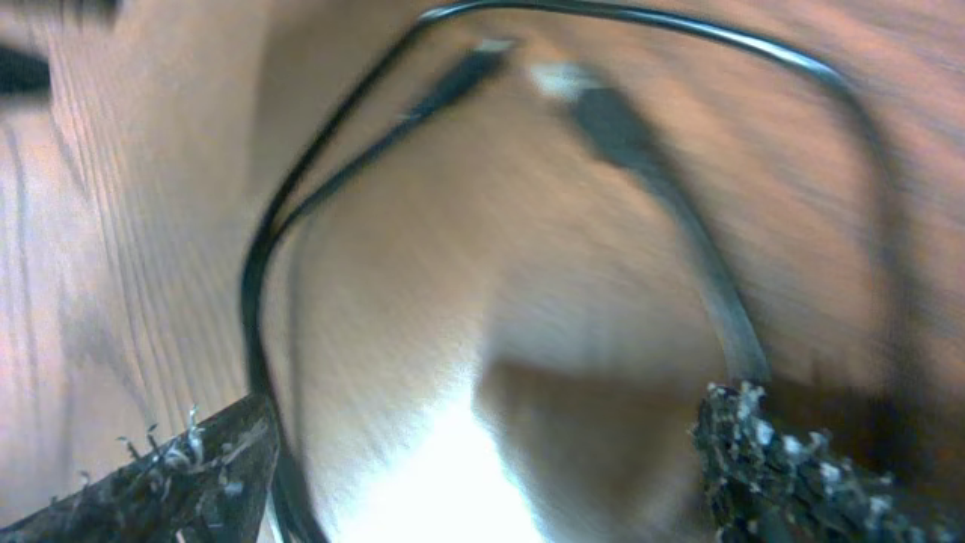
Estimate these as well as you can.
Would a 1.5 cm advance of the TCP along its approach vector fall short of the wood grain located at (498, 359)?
yes

